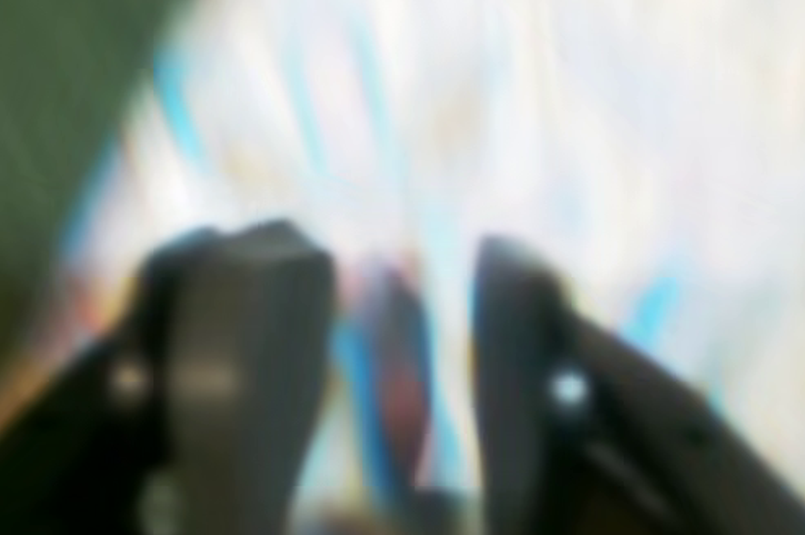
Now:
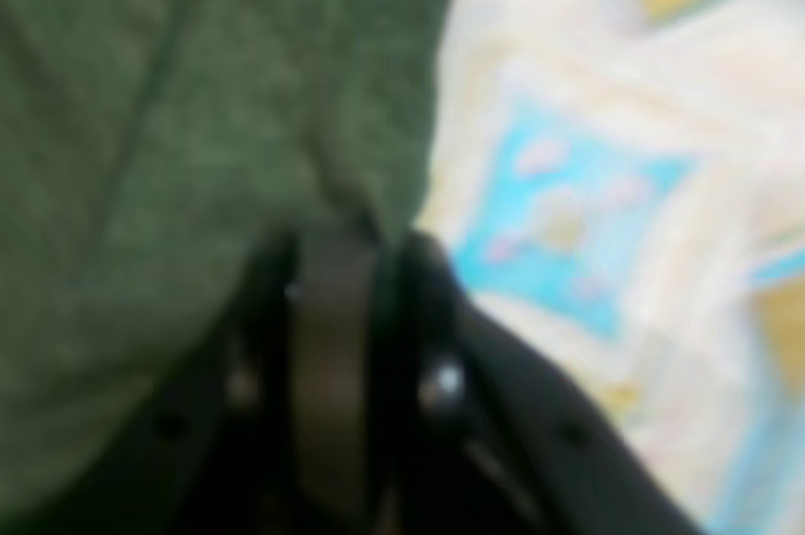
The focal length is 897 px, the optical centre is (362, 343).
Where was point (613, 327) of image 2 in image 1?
out of view
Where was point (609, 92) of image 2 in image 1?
out of view
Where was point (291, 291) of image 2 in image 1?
on the gripper
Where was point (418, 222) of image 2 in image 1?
out of view
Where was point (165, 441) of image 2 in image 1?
on the gripper
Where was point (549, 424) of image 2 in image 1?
on the gripper
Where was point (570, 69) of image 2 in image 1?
out of view
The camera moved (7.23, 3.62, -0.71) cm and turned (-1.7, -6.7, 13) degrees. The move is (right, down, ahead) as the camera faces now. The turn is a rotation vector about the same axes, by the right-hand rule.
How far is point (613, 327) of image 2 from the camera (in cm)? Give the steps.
Match in image 1: out of view, so can't triangulate
Depth ≈ 13.3 cm
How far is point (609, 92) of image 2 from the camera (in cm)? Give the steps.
Match in image 1: out of view, so can't triangulate
Depth ≈ 12.8 cm
